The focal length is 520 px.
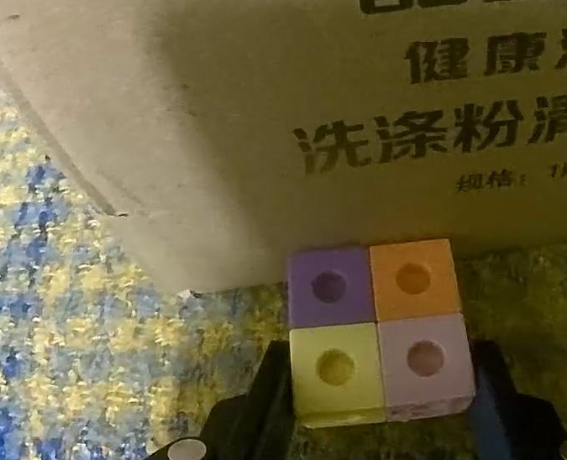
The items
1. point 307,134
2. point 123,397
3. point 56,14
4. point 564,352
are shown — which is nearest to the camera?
point 56,14

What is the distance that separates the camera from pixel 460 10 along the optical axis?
0.069 metres

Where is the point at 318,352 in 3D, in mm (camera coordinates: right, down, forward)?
(7, 27, 111)

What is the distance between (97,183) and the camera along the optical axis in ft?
0.342

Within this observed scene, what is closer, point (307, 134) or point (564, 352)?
point (307, 134)

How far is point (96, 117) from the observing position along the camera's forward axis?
88mm

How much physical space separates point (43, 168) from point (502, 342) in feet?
0.637

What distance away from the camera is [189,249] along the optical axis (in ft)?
0.411

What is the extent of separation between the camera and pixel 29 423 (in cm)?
14.2

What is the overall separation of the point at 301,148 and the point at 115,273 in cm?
9.6

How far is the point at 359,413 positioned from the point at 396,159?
0.054 m

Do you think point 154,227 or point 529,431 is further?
point 154,227

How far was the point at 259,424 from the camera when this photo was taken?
0.090m

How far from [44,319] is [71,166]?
8.6cm

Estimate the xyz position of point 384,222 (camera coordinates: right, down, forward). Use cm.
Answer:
(2.3, -0.2, 11.6)

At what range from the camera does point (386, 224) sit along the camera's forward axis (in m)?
0.117

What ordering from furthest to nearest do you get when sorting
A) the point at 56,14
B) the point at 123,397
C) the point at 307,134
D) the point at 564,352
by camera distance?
the point at 123,397
the point at 564,352
the point at 307,134
the point at 56,14

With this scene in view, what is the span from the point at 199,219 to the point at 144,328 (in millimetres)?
53

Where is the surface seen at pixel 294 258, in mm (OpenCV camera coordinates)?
(3, 7, 124)

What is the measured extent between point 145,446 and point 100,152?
0.080 metres

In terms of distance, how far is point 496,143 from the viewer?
0.094 meters

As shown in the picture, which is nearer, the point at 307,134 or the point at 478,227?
the point at 307,134

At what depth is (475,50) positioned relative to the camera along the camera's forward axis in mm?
76
